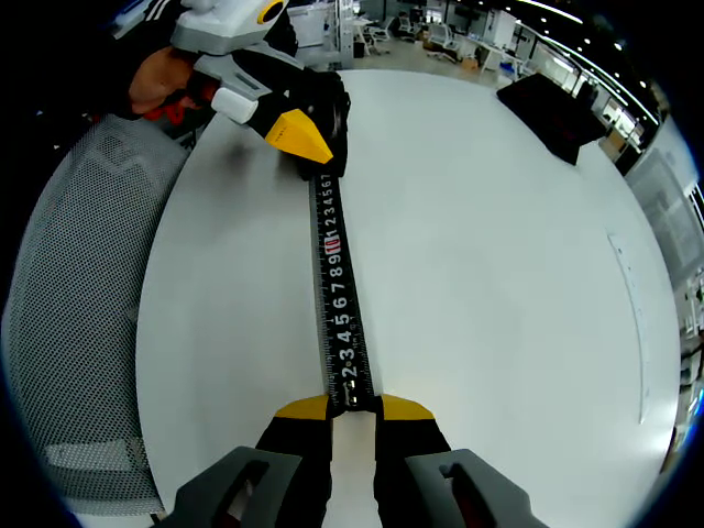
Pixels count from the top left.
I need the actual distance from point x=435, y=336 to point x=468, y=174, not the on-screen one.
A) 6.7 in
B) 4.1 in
A) 6.7 in
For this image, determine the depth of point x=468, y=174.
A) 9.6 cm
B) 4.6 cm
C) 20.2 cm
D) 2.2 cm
C) 20.2 cm
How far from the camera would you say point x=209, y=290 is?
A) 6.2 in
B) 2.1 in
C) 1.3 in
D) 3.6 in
A) 6.2 in
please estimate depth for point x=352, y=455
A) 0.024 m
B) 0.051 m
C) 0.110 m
C) 0.110 m
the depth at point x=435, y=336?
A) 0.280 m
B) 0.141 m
B) 0.141 m
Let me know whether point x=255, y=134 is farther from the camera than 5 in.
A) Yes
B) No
A) Yes
